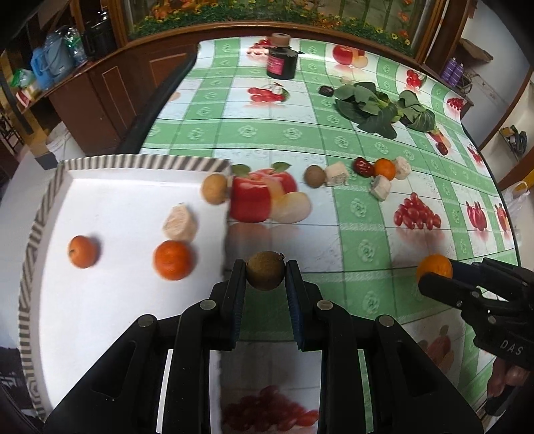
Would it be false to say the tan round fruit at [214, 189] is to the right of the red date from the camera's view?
yes
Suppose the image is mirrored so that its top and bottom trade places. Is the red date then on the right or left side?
right
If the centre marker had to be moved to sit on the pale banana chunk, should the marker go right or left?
left
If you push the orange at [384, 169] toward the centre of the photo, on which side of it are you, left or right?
right
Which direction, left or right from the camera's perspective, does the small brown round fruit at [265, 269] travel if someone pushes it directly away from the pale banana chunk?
right
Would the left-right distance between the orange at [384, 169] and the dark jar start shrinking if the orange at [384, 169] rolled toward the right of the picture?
no
